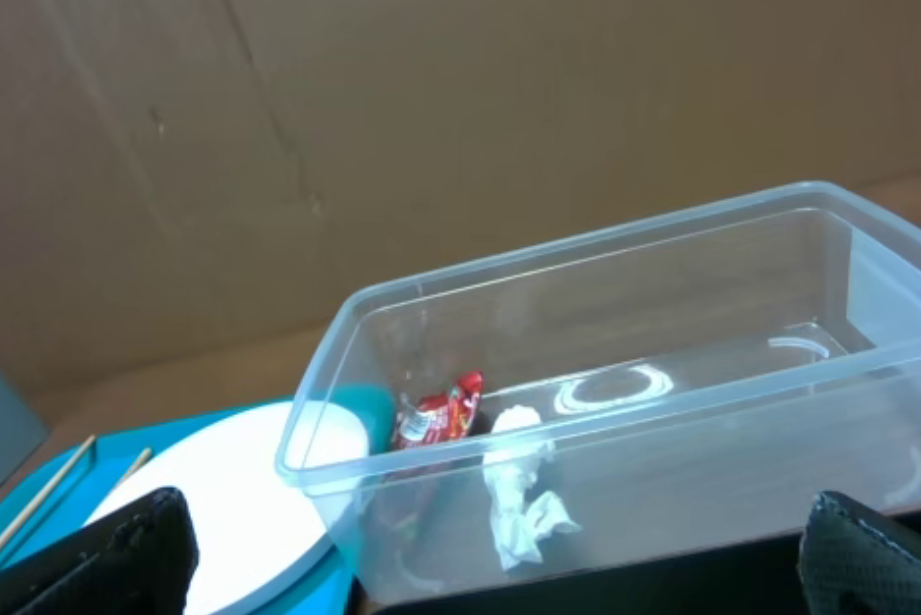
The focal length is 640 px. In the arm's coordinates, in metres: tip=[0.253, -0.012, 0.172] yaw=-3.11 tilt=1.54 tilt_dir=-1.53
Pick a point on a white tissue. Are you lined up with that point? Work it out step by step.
White tissue: at (525, 521)
Spot straight below the gripper: below the picture
Offset right in the picture ~ -0.025 m
Offset up in the picture ~ 0.143 m
Picture right, in the arm's axes = (cos(yaw), sin(yaw)) = (cos(-3.11), sin(-3.11)) = (-1.000, -0.032)
Picture up, in the arm's axes = (-sin(yaw), cos(yaw)) = (0.032, -1.000)
Move = offset right * picture right + offset up * picture up = -0.025 * (-1.000, -0.032) + 0.143 * (0.032, -1.000) = (0.030, -0.142) m
Target = tip + move = (0.253, -0.012) + (0.030, -0.142) = (0.283, -0.154) m
Distance to move = sqrt(0.030**2 + (-0.142)**2) = 0.145 m
Lined up (within 0.02 m)? 0.145 >= 0.02, so no
